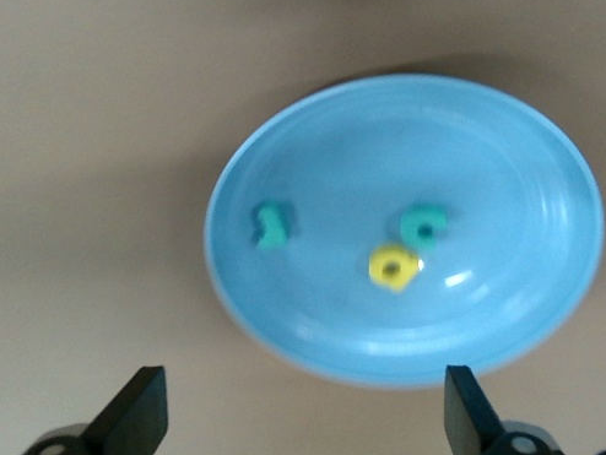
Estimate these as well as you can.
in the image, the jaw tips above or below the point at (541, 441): above
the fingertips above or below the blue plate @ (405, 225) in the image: below
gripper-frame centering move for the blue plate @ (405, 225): right: 4.6 centimetres, up: 4.0 centimetres
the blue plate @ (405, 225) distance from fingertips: 10.6 centimetres
